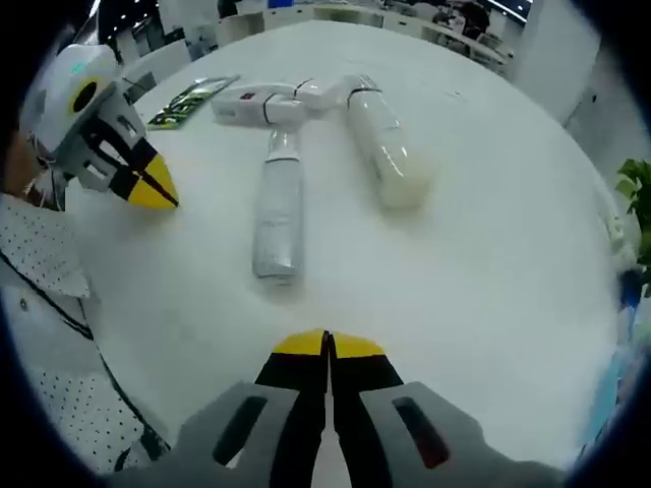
### Between pixel 459,180 and pixel 179,108, what's closest to the camera?
a. pixel 459,180 b. pixel 179,108
a

### Compare the depth of pixel 379,319 and pixel 321,70. Which is farther?
a. pixel 321,70 b. pixel 379,319
a

### Checking: how far is pixel 259,358 from my camera right now?
a. 3.2 in b. 6.6 in c. 4.6 in
c

### Say the depth of pixel 468,343.
a. 4.7 in b. 2.9 in
a

### What's the distance from my viewpoint to pixel 153,157?
a. 5.2 in b. 0.5 in c. 2.4 in d. 1.1 in
a

